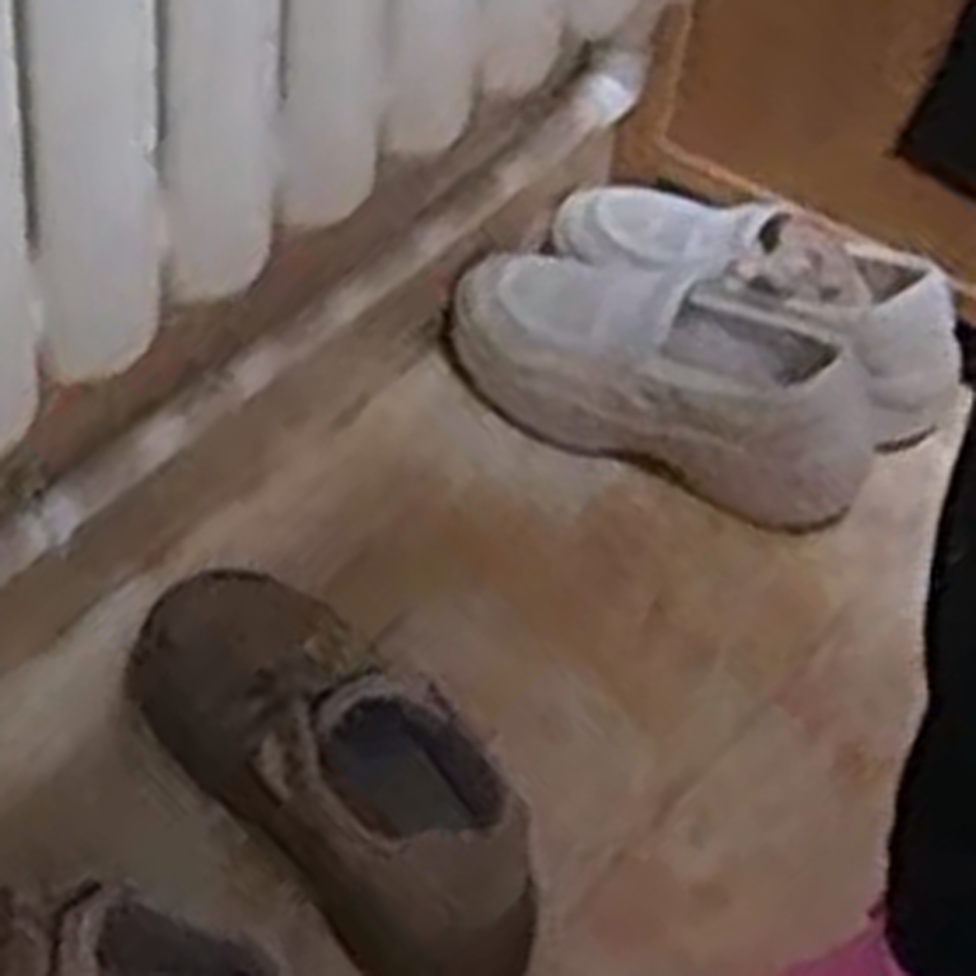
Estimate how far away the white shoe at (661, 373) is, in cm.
121.2
